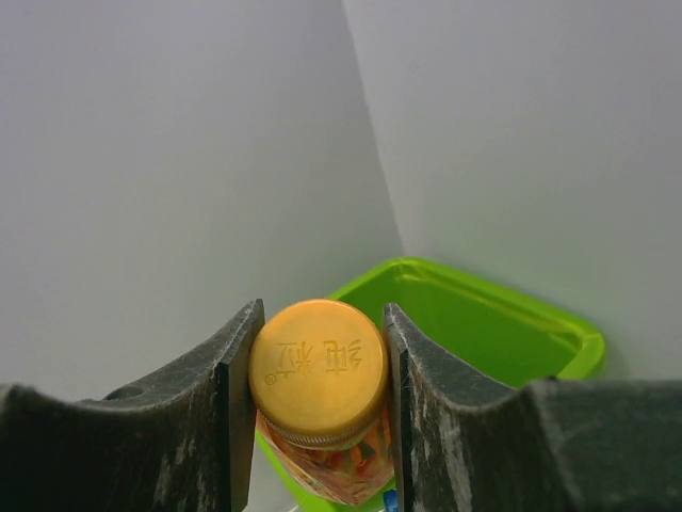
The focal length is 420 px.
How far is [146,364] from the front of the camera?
52.4cm

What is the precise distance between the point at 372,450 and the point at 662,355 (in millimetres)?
344

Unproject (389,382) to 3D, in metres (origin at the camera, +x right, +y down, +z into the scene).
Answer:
(0.013, 0.034, 0.116)

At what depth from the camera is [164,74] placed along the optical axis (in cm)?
44.0

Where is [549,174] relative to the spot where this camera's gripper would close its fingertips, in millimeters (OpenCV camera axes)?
(189, -95, 221)

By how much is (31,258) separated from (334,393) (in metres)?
0.46

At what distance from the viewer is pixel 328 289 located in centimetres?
61.7

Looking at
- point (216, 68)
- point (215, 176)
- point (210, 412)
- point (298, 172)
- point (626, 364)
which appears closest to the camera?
point (210, 412)

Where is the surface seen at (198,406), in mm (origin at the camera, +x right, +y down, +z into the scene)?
(-26, 26, 74)

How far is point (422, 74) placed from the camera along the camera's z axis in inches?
17.75

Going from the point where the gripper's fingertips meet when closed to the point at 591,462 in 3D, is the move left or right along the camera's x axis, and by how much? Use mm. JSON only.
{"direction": "right", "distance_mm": 25}

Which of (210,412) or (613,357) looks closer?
(210,412)

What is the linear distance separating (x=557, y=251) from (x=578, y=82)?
0.508ft

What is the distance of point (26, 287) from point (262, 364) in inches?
17.72

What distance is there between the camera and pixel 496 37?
0.36m

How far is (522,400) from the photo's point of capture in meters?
0.04

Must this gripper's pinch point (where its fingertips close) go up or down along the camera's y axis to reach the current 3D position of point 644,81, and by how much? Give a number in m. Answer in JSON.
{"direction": "up", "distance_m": 0.139}

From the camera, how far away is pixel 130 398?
7.1cm

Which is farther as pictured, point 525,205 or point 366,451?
point 525,205

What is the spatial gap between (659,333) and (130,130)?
537 mm

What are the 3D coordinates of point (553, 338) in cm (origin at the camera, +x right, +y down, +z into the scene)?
(20.9, 7.9, 41.4)

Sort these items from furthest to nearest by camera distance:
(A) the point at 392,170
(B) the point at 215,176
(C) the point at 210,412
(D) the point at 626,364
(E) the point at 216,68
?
(A) the point at 392,170
(B) the point at 215,176
(E) the point at 216,68
(D) the point at 626,364
(C) the point at 210,412

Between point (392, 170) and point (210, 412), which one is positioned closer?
point (210, 412)

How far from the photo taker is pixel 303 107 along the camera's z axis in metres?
0.52

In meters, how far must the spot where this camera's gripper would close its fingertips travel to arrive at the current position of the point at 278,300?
0.45

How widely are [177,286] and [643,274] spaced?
48.4 centimetres

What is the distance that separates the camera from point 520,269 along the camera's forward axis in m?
0.45
